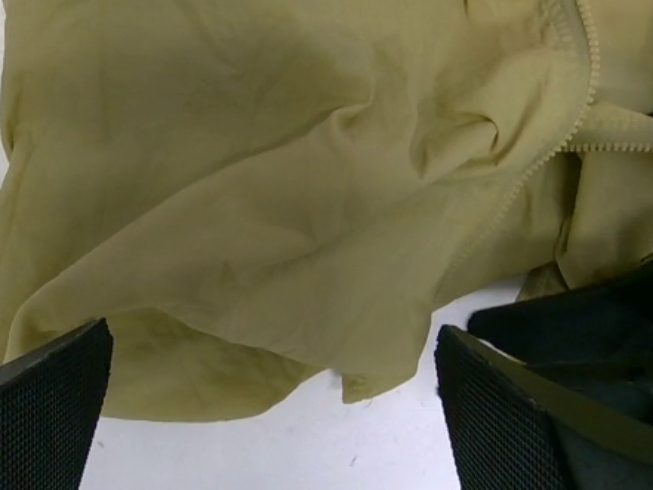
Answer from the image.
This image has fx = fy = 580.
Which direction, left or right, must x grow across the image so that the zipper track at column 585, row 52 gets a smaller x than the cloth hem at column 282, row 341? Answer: left
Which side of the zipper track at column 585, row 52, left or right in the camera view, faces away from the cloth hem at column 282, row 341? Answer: right
